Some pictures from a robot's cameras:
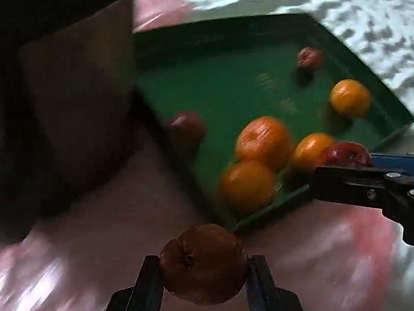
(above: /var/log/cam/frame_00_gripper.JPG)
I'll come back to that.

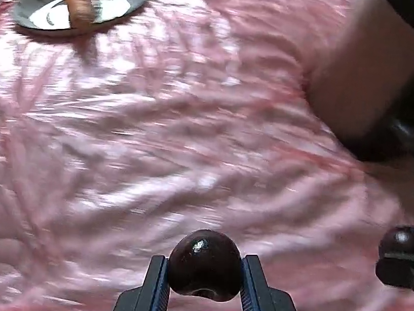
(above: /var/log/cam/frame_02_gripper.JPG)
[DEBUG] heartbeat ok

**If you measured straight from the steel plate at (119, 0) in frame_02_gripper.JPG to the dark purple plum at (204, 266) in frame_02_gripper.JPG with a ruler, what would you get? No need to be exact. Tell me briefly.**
The distance is about 41cm.

